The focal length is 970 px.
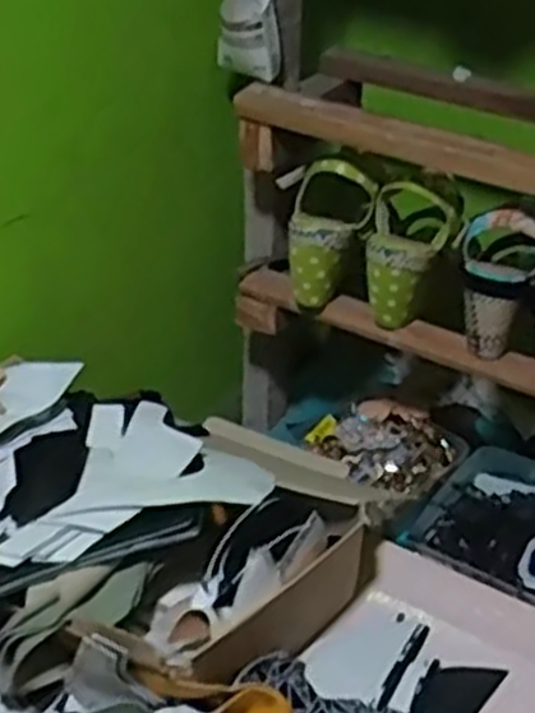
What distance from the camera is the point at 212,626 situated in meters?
0.650

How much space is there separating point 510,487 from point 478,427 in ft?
0.683

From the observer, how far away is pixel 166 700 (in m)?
0.643

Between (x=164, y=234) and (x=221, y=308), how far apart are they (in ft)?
0.478

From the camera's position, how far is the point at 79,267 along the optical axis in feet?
3.080

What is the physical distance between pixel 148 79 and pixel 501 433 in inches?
24.48

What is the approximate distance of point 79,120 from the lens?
0.890 meters

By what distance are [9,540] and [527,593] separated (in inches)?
19.38

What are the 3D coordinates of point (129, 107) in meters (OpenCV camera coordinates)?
(-0.132, -0.240, 0.947)

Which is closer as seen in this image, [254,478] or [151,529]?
[151,529]

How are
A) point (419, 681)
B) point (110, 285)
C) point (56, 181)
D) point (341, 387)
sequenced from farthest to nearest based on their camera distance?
point (341, 387)
point (110, 285)
point (56, 181)
point (419, 681)

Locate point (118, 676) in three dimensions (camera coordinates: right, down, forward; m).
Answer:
(-0.097, 0.210, 0.643)

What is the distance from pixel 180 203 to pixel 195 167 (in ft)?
0.140

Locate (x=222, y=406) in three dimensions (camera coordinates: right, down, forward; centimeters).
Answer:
(-5.5, 6.2, 121.3)

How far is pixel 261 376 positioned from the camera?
1191 mm

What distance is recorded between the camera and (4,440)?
731mm

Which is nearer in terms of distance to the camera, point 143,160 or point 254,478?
point 254,478

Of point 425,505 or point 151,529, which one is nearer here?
point 151,529

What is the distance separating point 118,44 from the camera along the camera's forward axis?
903 mm

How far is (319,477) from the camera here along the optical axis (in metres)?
0.946

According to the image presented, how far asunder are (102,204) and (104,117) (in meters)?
0.083

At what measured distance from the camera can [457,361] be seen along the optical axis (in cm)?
91.4

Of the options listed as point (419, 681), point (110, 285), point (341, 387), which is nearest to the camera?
point (419, 681)
